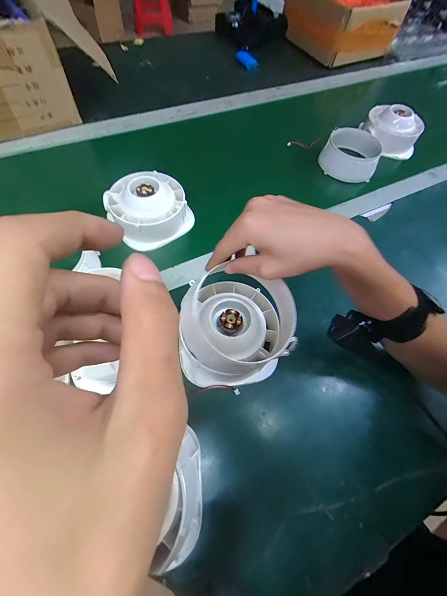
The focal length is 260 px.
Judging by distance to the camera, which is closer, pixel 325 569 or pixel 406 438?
pixel 325 569

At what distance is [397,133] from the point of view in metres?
0.601

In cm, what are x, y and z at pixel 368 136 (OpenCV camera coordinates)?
(32.7, -36.4, 58.8)

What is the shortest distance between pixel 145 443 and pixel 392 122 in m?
0.814

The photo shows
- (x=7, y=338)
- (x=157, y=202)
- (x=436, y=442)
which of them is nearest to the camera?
(x=7, y=338)

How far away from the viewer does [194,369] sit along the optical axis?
1.142 ft

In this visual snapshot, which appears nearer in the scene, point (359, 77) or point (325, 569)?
point (325, 569)

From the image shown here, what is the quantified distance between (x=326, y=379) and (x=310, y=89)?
856mm

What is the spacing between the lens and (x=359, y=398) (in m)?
0.353

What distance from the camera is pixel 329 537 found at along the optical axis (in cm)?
27.9

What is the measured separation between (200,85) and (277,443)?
979 mm

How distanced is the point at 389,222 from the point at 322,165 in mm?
194

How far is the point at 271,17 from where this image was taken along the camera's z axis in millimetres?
865

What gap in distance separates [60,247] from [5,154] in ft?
2.144

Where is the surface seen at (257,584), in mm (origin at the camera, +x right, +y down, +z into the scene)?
(34, 285, 259)

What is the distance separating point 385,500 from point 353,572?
0.261 feet

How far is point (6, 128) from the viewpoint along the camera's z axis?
52.2 centimetres

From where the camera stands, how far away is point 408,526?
290mm

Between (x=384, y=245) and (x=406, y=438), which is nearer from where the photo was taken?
(x=406, y=438)

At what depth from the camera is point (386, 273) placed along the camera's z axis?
0.800 feet

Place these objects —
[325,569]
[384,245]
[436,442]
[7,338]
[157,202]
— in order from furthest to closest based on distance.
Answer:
[384,245] > [157,202] > [436,442] > [325,569] > [7,338]

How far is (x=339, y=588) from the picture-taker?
0.258m

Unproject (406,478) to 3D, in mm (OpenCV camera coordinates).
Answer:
(218, 216, 311)
